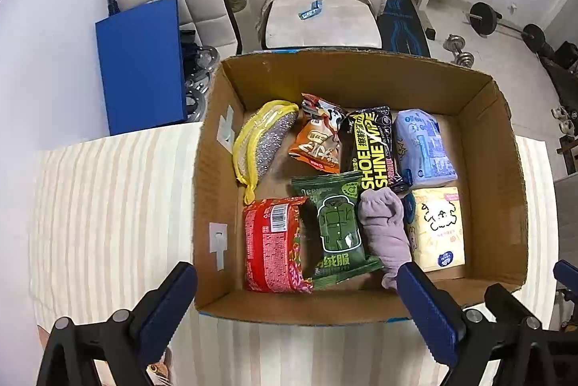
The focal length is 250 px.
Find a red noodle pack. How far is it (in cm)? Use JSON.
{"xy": [272, 244], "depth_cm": 25.0}
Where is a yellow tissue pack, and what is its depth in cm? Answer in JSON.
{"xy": [440, 226], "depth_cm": 24.0}
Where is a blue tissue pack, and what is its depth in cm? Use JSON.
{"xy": [424, 149], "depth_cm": 26.3}
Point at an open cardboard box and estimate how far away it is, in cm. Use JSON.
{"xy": [490, 181], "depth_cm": 24.5}
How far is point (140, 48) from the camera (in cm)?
55.9
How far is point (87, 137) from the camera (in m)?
0.56
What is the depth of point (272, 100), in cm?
31.0
